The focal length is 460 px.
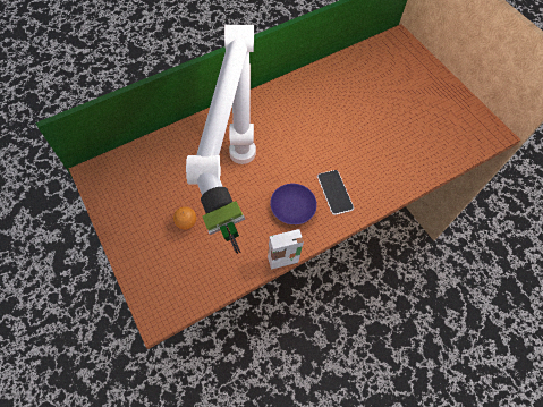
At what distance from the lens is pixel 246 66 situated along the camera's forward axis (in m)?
1.253

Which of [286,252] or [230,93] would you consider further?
[286,252]

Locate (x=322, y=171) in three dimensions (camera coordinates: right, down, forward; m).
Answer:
(0.171, -0.107, 1.543)

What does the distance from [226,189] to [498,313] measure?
179.9 centimetres

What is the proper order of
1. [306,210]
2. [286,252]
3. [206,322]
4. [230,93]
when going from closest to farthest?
[230,93] → [286,252] → [306,210] → [206,322]

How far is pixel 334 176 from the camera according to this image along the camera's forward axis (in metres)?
1.527

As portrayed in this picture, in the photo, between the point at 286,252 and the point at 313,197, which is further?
the point at 313,197

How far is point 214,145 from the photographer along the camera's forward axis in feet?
3.570

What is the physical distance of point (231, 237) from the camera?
1036 mm

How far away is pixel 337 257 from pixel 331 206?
3.089 ft

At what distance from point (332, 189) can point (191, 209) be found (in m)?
0.464

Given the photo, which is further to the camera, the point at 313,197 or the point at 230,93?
the point at 313,197

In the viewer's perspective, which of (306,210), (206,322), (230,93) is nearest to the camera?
(230,93)

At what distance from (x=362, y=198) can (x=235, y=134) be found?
0.463 metres

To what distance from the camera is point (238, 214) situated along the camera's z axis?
1020mm

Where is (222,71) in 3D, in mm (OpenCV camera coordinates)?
(-125, -336, 1151)

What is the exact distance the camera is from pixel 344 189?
1505 millimetres

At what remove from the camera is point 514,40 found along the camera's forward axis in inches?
57.90

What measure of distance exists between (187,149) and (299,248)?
56.0cm

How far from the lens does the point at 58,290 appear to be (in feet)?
7.313

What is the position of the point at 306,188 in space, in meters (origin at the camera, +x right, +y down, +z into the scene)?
(0.113, -0.048, 1.480)

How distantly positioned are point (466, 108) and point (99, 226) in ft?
4.433

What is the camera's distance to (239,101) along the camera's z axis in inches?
52.51
